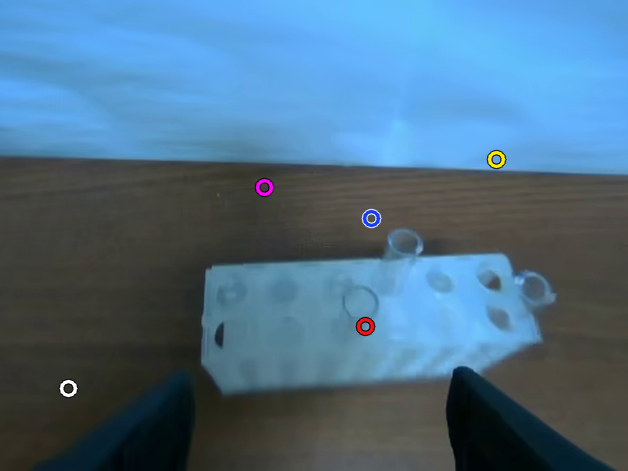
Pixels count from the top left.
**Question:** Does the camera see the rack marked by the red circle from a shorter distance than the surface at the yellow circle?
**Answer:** Yes.

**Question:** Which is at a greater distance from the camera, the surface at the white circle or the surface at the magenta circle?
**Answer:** My answer is the surface at the magenta circle.

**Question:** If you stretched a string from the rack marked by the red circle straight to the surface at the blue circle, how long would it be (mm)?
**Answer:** Estimated: 158mm.

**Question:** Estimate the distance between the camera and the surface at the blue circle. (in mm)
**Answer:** The surface at the blue circle sits about 373mm away.

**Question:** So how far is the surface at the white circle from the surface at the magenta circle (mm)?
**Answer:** It's about 215mm.

